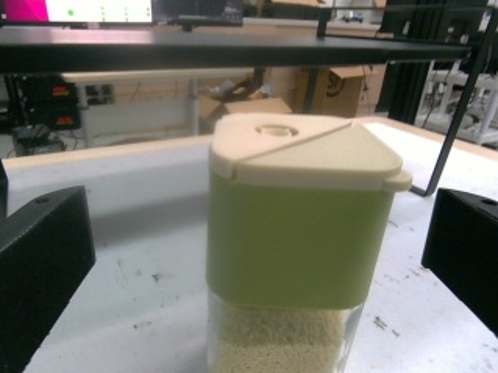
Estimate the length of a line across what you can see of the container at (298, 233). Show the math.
Real size ≈ 5.6 cm
Edge pixels: (208, 242), (380, 247)
Size in the image = √((380 − 208)² + (247 − 242)²) = 172 px
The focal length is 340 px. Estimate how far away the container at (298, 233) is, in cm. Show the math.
Depth = focal length × real size ÷ size in the image = 340 × 5.6 ÷ 172 = 11.1 cm
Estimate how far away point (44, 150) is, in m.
1.416
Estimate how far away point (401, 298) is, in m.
0.223
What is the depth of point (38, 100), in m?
2.459
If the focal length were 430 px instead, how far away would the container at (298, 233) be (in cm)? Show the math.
Depth = focal length × real size ÷ size in the image = 430 × 5.6 ÷ 172 = 14.0 cm
